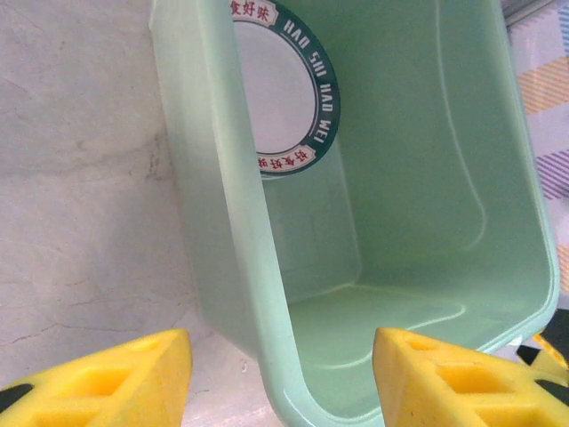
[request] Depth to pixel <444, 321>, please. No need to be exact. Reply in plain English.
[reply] Pixel <444, 321> appears at a camera distance of 249 millimeters.
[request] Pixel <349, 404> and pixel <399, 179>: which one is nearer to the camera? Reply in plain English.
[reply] Of the two, pixel <349, 404> and pixel <399, 179>, the one nearest the camera is pixel <349, 404>.
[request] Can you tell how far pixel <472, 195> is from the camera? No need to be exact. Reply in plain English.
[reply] Looking through the camera, pixel <472, 195> is about 297 millimeters away.
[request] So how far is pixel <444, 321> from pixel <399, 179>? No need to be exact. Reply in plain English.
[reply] The Euclidean distance from pixel <444, 321> to pixel <399, 179> measures 155 millimeters.
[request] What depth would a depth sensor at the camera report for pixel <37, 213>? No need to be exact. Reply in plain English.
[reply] The distance from the camera to pixel <37, 213> is 262 millimeters.
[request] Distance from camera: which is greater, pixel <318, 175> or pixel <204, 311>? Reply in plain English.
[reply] Looking at pixel <318, 175> and pixel <204, 311>, the one further back is pixel <318, 175>.
